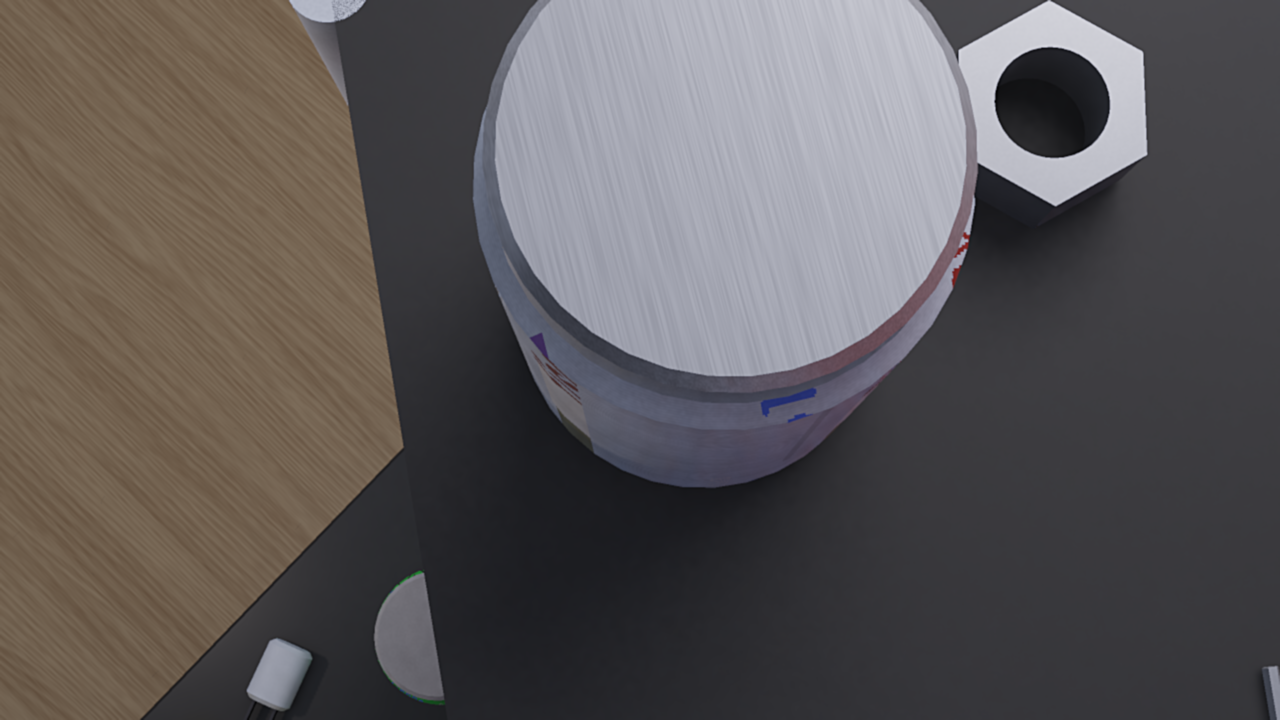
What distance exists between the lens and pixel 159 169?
1.640 metres

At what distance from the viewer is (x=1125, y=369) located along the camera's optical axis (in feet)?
1.184

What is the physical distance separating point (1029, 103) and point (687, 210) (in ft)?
0.526

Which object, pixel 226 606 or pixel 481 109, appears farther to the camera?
pixel 226 606

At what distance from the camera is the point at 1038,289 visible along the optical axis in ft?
1.194

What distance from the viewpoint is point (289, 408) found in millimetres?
1603

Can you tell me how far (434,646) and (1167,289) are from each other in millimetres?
534

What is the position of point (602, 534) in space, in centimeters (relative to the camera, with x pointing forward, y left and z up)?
(35.5, 0.8, -3.7)

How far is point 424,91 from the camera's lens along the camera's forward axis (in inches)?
14.61

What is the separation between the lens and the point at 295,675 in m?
0.915

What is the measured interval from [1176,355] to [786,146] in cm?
15.9

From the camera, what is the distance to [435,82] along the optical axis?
0.371 m

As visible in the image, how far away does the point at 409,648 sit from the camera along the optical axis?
0.826 metres

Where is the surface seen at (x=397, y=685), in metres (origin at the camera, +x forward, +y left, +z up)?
(0.825, 0.119, -0.160)

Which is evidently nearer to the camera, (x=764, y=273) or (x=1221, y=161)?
(x=764, y=273)

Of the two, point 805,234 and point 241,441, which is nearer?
point 805,234

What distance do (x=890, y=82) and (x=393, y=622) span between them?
633mm
